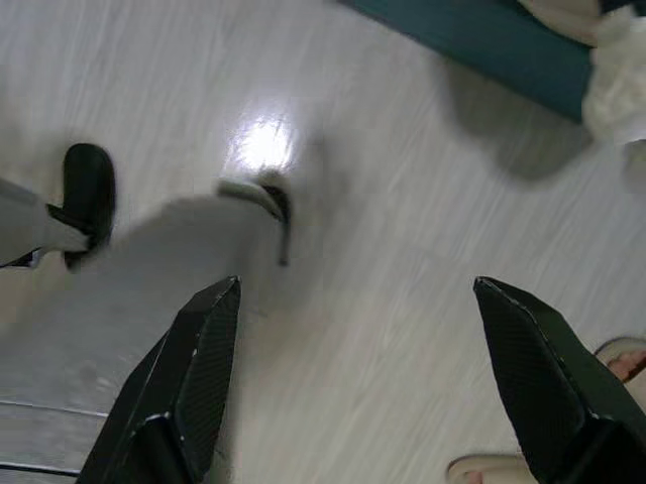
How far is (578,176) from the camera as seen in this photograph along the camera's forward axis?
24.13 inches

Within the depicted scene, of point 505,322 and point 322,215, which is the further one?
point 322,215

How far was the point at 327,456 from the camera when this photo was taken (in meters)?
0.737

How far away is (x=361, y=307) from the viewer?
0.657 m

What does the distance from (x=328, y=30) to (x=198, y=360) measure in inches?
22.31

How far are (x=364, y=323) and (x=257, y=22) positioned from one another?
471 mm

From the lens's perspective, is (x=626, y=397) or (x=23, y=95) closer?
(x=626, y=397)

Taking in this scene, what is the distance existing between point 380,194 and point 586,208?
0.325 m

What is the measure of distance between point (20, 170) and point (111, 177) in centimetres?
12.4

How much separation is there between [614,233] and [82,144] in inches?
32.08

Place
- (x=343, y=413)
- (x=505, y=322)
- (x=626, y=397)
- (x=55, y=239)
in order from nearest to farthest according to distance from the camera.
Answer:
(x=626, y=397) < (x=505, y=322) < (x=55, y=239) < (x=343, y=413)

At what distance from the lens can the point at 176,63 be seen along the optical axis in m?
0.558

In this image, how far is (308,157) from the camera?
59.7 centimetres

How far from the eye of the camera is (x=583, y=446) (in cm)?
6.9

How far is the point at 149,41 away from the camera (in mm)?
547

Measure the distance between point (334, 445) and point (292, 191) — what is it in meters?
0.463

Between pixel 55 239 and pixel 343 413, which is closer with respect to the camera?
pixel 55 239

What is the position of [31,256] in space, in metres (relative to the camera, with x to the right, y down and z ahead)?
(-0.325, 0.020, 0.452)

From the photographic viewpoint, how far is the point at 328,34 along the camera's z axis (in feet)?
1.826

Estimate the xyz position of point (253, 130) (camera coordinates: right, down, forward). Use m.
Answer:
(-0.102, -0.158, 0.593)

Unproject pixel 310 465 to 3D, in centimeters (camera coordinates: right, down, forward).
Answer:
(-2.5, 41.3, 74.1)

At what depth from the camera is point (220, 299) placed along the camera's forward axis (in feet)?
0.307

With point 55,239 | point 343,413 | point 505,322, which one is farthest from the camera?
point 343,413
